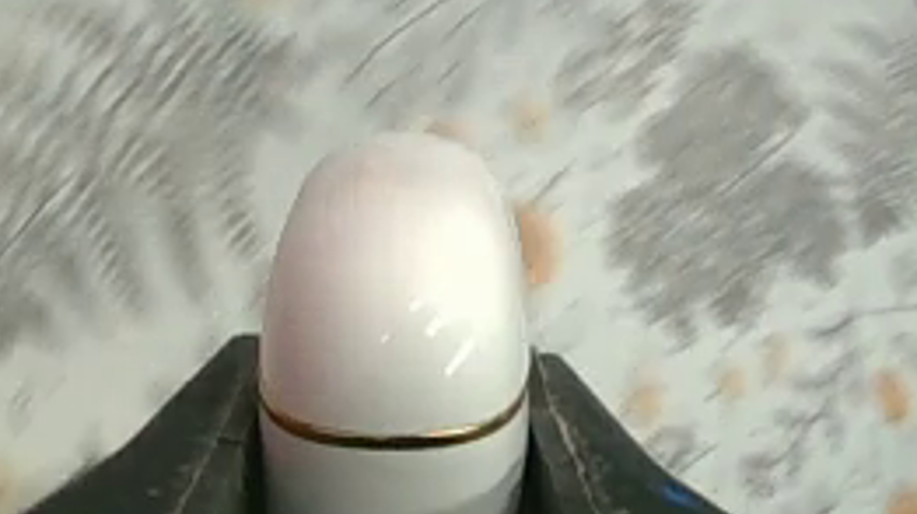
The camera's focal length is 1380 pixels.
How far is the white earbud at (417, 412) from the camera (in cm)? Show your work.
Physical span ≈ 2.2 cm
Opposite edges: (264, 412), (526, 412)
Span in the image = 526 − 264 = 262 px
Depth = focal length × physical span / span in the image = 1380 × 2.2 / 262 = 11.6 cm
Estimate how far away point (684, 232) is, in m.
0.502
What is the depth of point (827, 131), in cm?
58.1
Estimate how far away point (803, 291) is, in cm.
52.9
